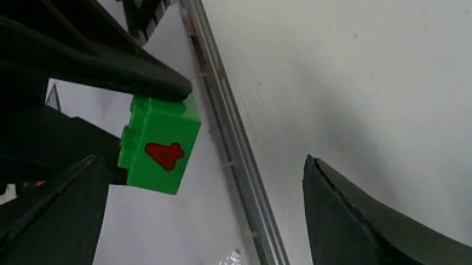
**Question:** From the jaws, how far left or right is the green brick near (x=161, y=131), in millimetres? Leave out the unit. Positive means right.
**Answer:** -16

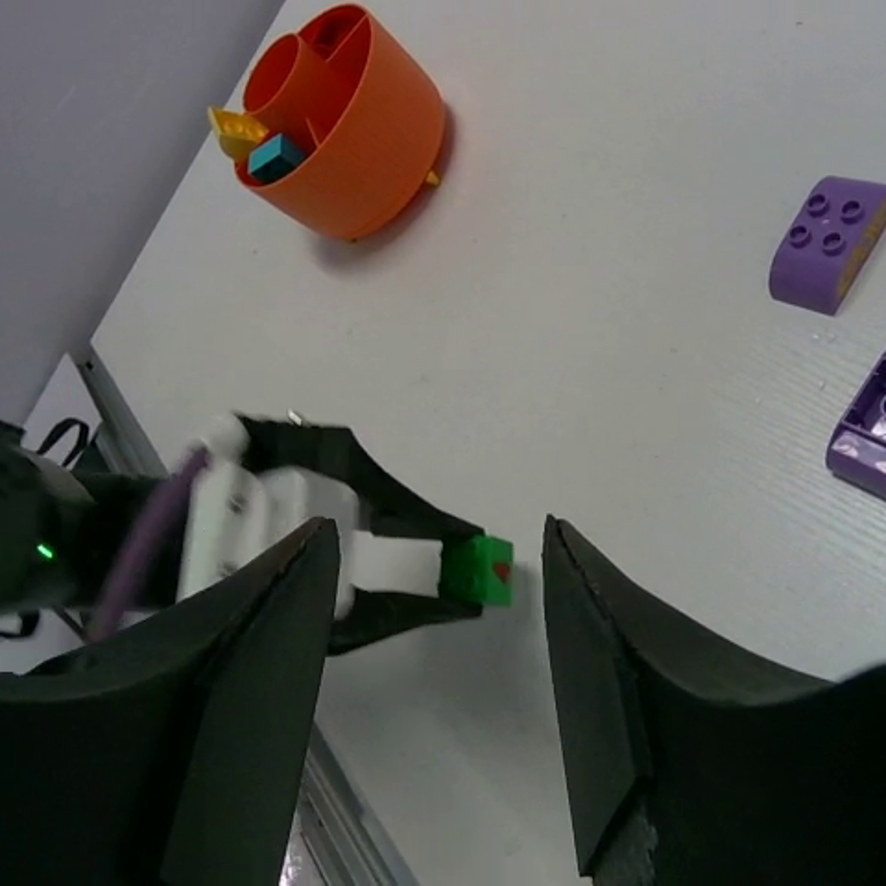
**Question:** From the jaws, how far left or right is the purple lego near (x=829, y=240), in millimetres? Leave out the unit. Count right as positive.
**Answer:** 163

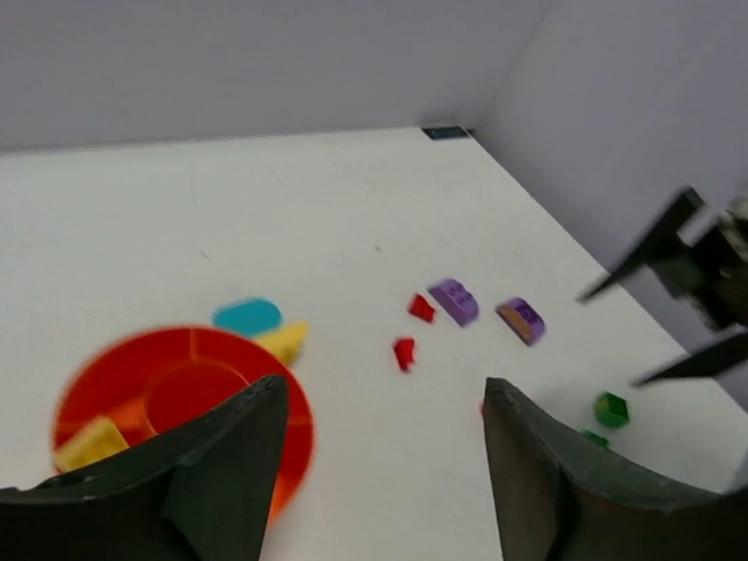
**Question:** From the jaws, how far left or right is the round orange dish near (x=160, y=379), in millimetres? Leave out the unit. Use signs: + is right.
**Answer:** -134

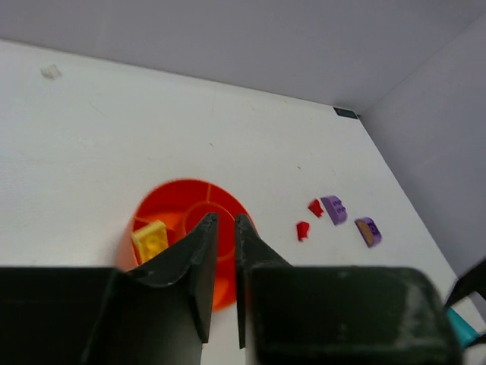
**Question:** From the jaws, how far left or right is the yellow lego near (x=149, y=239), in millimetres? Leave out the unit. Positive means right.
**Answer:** -79

